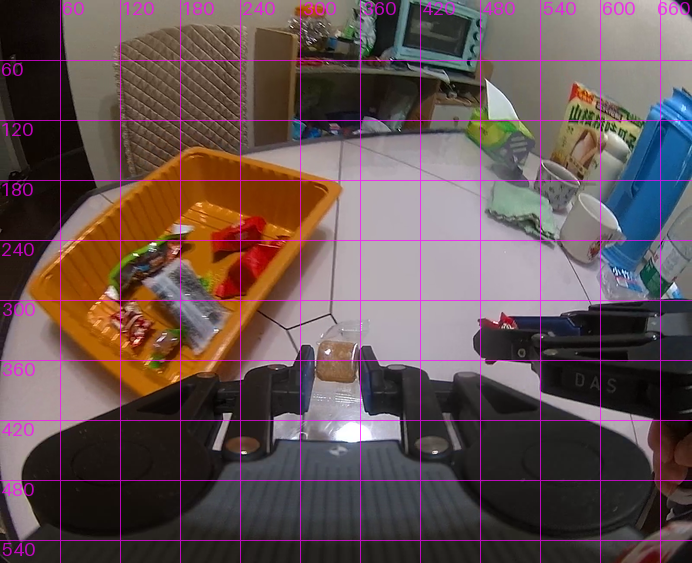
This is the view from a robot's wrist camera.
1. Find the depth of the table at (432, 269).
14.3 inches.
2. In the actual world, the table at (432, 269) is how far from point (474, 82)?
48.1 inches.
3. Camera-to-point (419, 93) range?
44.5 inches.
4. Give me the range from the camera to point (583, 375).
3.9 inches.
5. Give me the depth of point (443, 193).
19.1 inches.
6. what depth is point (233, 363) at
10.2 inches.
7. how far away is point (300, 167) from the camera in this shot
19.1 inches.
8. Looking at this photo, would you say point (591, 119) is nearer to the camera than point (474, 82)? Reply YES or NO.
YES.
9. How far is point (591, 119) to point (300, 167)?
24.3 inches.
